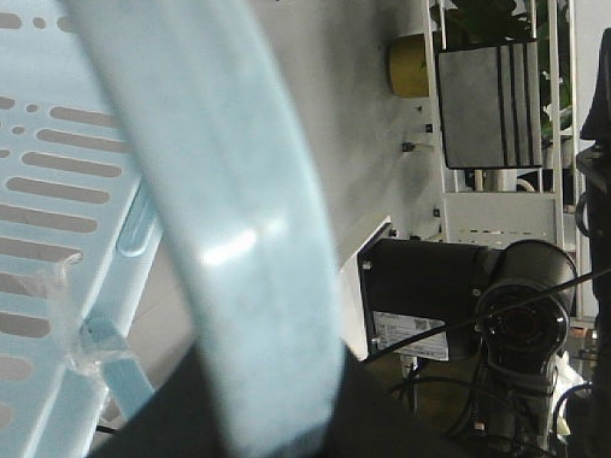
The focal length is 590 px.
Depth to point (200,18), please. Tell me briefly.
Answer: Roughly 61 mm.
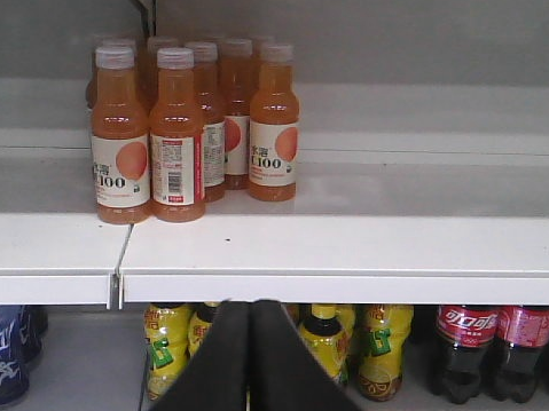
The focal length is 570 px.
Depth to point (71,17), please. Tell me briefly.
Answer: Roughly 794 mm.
